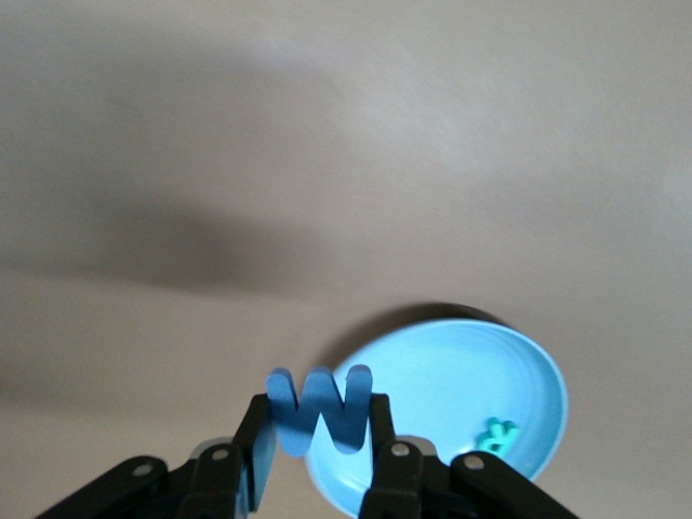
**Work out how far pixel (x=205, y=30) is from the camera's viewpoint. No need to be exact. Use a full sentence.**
Pixel (x=205, y=30) sits 22 cm from the camera.

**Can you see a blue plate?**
Yes

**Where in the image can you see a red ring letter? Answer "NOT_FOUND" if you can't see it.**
NOT_FOUND

